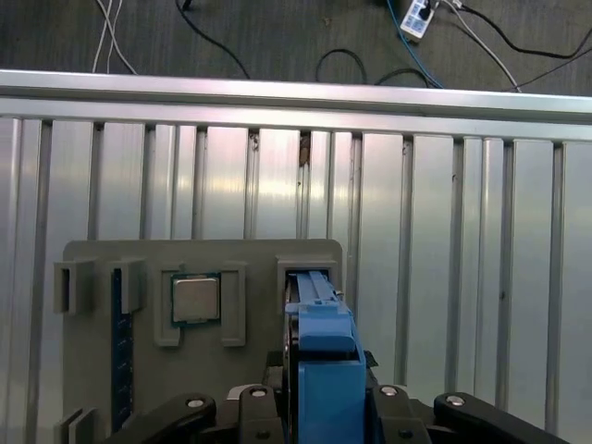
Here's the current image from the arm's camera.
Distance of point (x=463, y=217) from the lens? ~28.5 cm.
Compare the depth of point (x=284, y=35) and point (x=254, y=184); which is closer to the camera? Point (x=254, y=184).
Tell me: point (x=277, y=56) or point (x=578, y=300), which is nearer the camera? Point (x=578, y=300).
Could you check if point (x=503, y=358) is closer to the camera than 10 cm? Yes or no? No.
